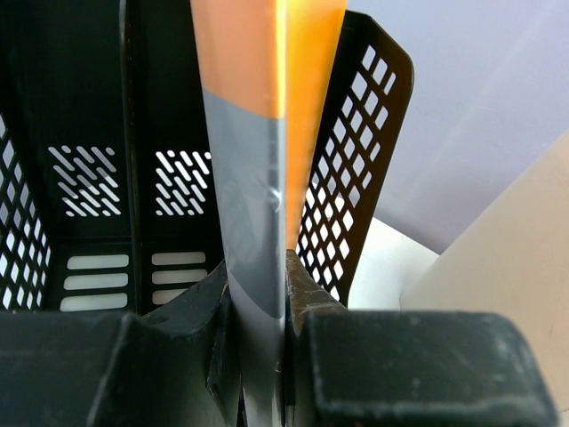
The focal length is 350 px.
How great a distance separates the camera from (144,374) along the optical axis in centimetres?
4.3

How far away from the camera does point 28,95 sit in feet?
0.794

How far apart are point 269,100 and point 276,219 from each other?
0.025 m

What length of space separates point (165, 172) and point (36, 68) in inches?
4.45

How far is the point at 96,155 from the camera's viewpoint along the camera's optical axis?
0.283 m

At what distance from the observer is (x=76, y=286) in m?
0.329

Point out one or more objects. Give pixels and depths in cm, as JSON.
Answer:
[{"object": "grey spine strip", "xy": [253, 222], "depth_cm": 7.6}]

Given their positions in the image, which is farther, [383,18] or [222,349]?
[383,18]

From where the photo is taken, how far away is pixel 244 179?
72 mm

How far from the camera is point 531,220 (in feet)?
0.894

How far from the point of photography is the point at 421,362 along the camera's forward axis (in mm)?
31

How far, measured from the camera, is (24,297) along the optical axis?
28.7 cm

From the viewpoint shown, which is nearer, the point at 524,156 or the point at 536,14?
the point at 536,14

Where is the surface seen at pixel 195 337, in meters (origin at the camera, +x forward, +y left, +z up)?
(0.063, 0.015, -0.022)

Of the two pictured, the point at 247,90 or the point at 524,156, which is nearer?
the point at 247,90

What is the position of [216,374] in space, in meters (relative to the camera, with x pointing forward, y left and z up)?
(0.079, 0.014, -0.036)

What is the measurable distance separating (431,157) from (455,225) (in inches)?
4.47

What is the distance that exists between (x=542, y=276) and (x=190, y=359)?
28.2 cm
